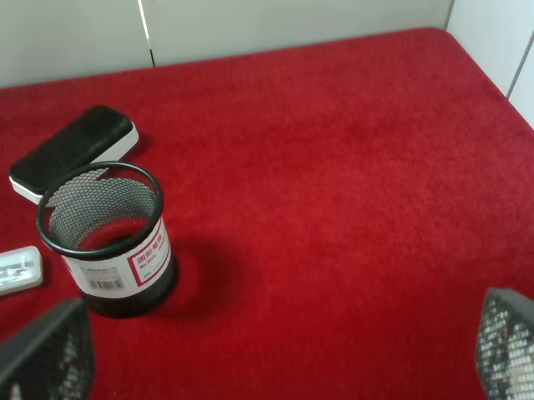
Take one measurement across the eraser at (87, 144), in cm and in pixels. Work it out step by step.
Physical span ≈ 12.8 cm
Endpoints: (20, 194), (127, 116)
Span in pixels = √((127 - 20)² + (194 - 116)²) = 132 px
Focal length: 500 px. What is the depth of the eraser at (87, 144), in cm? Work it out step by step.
Distance from the camera = focal length × physical span / span in pixels = 500 × 12.8 / 132 = 48.5 cm
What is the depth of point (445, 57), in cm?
63.6
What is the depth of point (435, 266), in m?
0.430
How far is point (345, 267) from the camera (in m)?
0.432
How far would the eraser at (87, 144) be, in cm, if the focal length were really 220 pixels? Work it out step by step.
Distance from the camera = focal length × physical span / span in pixels = 220 × 12.8 / 132 = 21.3 cm
